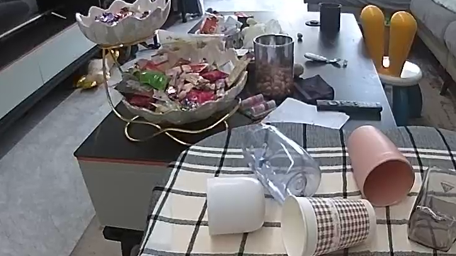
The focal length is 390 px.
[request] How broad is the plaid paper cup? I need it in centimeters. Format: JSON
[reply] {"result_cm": 5.9}
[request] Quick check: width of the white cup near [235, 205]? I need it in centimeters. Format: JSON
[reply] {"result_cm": 6.6}
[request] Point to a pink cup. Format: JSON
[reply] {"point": [380, 165]}
